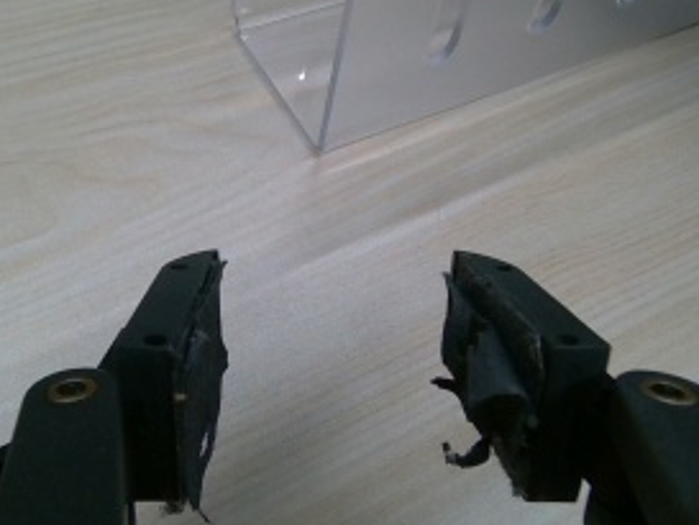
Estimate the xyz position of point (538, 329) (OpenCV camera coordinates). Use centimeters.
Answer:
(2.6, 0.9, 8.0)

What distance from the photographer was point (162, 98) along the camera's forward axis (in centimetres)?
18.4

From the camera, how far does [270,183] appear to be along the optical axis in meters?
0.175

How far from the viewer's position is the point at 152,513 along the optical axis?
0.123 m

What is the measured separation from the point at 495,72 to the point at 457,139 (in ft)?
0.084

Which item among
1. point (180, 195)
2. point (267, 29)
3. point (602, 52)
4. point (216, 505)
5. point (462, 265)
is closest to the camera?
point (462, 265)

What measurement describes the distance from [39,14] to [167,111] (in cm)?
6.9

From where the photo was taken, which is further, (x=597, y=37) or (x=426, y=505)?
(x=597, y=37)

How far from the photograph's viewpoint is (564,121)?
0.211 meters

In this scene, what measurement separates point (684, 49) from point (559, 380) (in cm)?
22.4

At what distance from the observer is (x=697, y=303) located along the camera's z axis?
18.0cm

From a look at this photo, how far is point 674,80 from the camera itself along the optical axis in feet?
0.764

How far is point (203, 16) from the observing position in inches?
8.18

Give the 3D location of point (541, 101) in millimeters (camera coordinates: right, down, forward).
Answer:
(70, -60, 214)

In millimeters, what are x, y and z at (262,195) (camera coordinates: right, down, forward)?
(-27, -21, 172)

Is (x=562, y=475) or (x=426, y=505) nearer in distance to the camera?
(x=562, y=475)

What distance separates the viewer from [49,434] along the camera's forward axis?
2.30 inches

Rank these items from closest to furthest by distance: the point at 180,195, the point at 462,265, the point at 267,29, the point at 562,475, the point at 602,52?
the point at 562,475 → the point at 462,265 → the point at 180,195 → the point at 267,29 → the point at 602,52

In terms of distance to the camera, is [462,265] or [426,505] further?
[426,505]

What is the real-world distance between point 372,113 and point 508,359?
113 millimetres

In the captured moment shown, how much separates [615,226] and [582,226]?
0.012 meters

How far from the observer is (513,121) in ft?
0.678

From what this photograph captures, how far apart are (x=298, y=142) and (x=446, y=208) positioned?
5.3 centimetres
